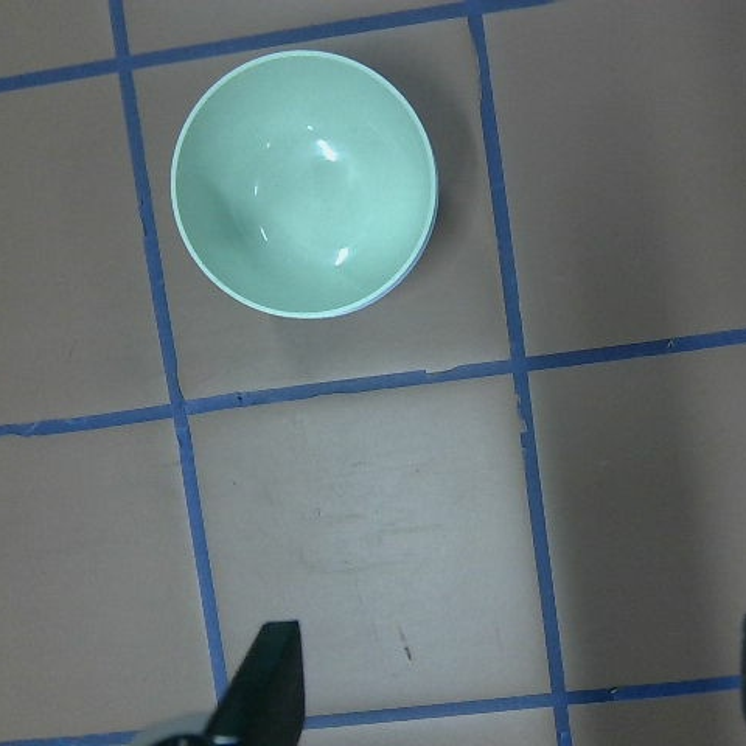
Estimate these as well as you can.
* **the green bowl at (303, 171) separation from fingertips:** 38.5cm
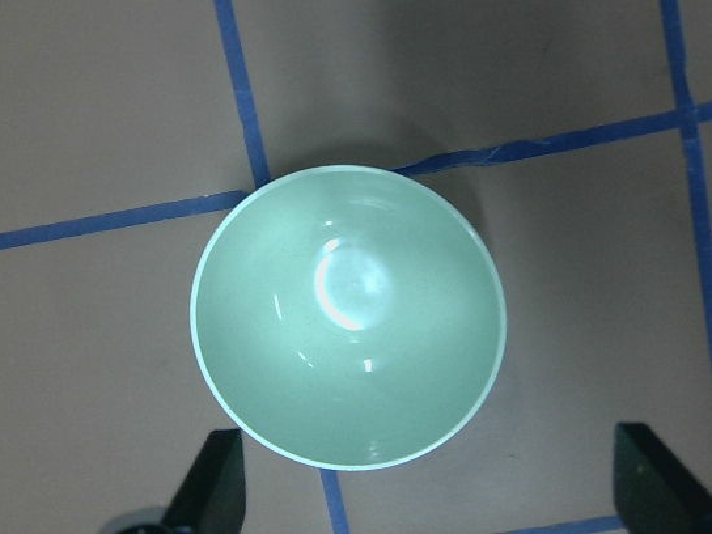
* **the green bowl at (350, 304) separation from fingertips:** 17.0cm
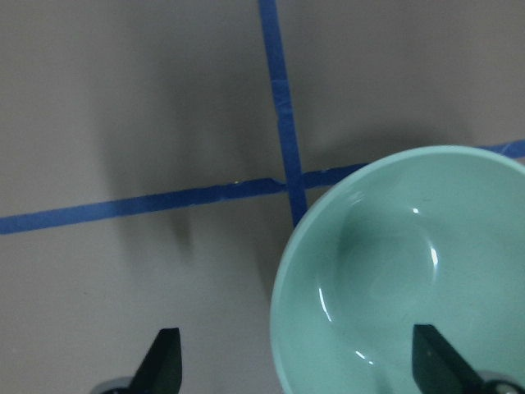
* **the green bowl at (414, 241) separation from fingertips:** 8.0cm
